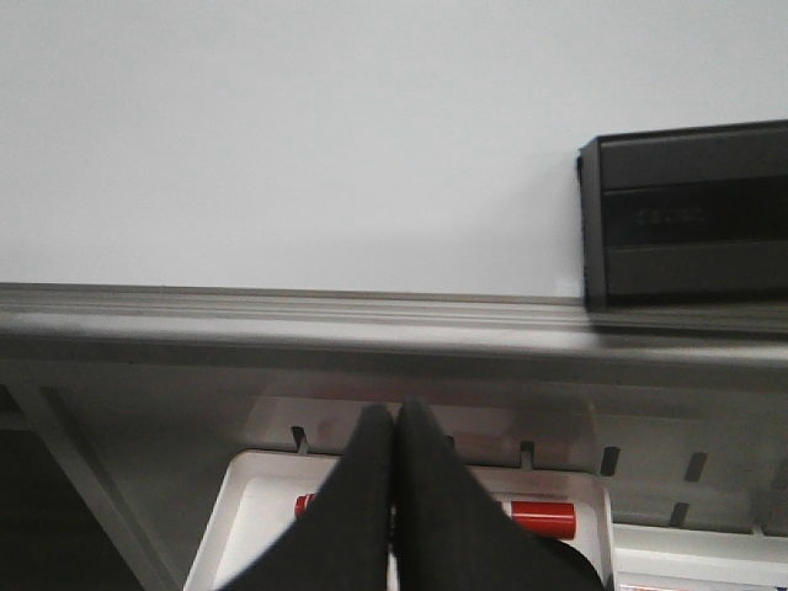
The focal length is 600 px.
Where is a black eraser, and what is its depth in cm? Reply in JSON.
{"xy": [683, 227], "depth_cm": 16.8}
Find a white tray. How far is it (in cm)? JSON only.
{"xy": [265, 494], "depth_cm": 33.0}
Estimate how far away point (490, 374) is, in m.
0.207
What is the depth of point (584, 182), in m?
0.190
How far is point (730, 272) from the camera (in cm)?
16.3
